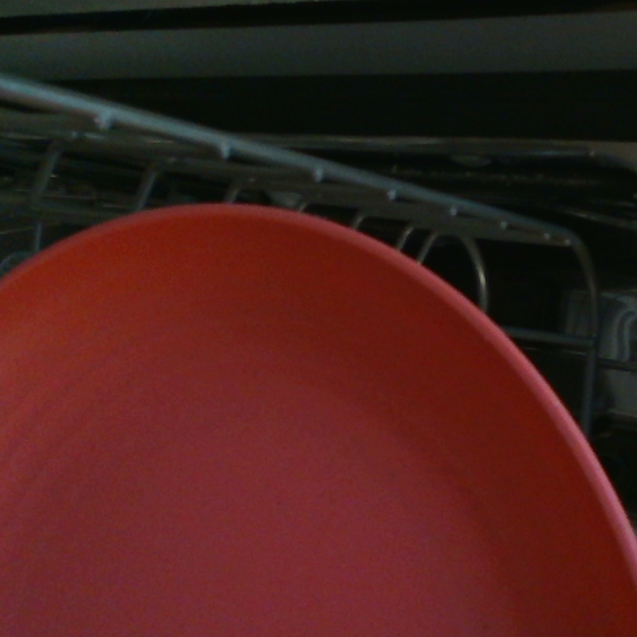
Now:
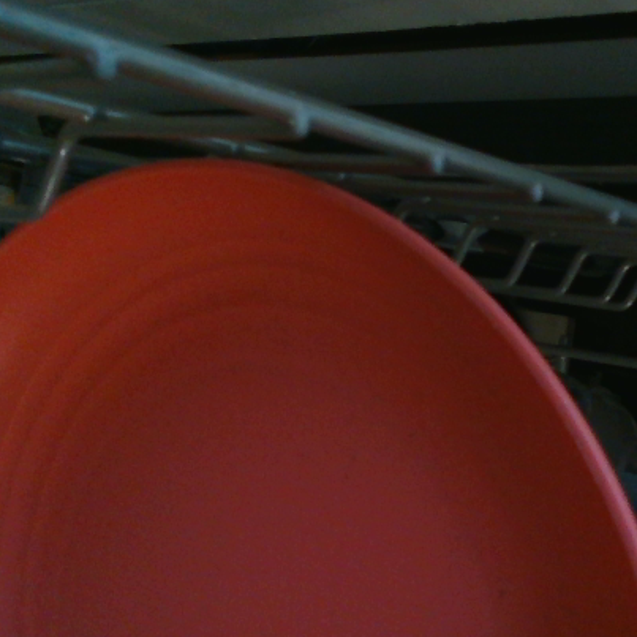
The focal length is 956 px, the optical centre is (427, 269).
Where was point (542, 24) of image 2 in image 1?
[329, 6]
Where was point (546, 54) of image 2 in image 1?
[336, 33]
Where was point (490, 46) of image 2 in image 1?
[287, 25]
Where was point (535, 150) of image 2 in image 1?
[332, 123]
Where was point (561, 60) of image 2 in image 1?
[351, 40]
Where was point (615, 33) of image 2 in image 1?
[392, 16]
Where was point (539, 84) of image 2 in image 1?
[335, 61]
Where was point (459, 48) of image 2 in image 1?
[260, 25]
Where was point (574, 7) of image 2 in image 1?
out of view
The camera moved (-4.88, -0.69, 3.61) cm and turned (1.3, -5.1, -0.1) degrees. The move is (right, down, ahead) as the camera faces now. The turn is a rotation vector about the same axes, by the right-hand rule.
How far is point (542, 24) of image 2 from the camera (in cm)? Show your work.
Same point in image 1: (329, 6)
Lens distortion: small
Without the rotation = (329, 6) rotated by (-1.3, 5.1, 0.1) degrees = (415, 30)
Disparity in x = 415 − 542 = -127 px
Pixels from centre = 415 − 427 = -12 px
Depth = (focal length × move right − pixels from centre × move ahead) / disparity = (956 × (-4.88) − (-12) × 3.61) / (-127) = (-4665.28 − (-43.32)) / (-127) = -4621.96 / (-127) = 36.4 cm
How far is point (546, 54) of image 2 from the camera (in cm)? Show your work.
Same point in image 1: (336, 33)
Lens distortion: small
Without the rotation = (336, 33) rotated by (-1.3, 5.1, 0.1) degrees = (422, 57)
Disparity in x = 422 − 546 = -124 px
Pixels from centre = 422 − 427 = -5 px
Depth = (focal length × move right − pixels from centre × move ahead) / disparity = (956 × (-4.88) − (-5) × 3.61) / (-124) = (-4665.28 − (-18.05)) / (-124) = -4647.23 / (-124) = 37.5 cm
